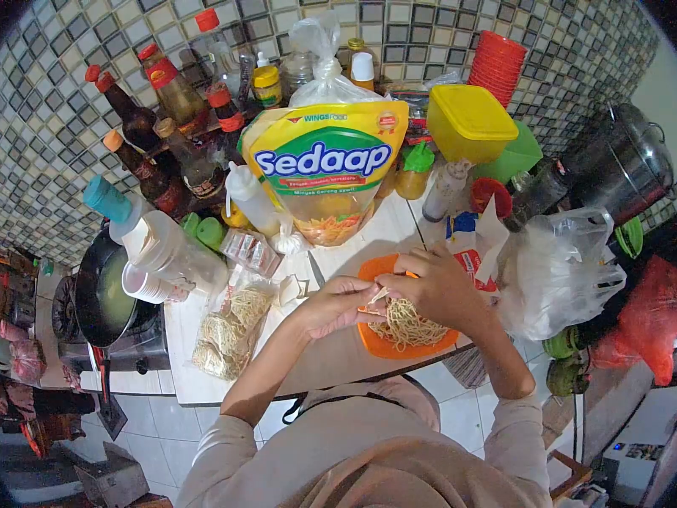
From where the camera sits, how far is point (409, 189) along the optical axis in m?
0.512

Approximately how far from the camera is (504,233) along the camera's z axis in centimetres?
35.5

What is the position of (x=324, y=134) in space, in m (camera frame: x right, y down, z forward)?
(-0.016, -0.140, 0.283)

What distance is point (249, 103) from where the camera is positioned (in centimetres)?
35.2

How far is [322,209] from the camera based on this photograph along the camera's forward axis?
1.761ft

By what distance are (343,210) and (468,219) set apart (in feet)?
0.800

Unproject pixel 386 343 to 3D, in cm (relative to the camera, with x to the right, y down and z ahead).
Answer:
(7.8, 14.5, 40.2)

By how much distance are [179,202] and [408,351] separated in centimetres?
49.3

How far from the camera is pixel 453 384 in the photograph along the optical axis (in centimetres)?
114.6

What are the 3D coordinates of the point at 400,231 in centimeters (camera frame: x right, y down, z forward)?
(12.5, -4.5, 51.0)

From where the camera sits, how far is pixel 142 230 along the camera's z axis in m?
0.283

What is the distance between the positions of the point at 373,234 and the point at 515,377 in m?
0.361

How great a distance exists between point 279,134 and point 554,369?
1850mm

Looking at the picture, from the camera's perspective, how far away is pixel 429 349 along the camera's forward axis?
0.397m

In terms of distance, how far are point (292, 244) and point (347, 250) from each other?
0.105 m

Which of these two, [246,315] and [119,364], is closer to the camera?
[246,315]

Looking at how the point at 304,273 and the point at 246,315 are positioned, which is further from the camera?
the point at 304,273

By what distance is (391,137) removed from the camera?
292mm

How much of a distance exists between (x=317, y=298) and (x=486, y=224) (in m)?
0.306

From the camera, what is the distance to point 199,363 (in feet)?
1.244
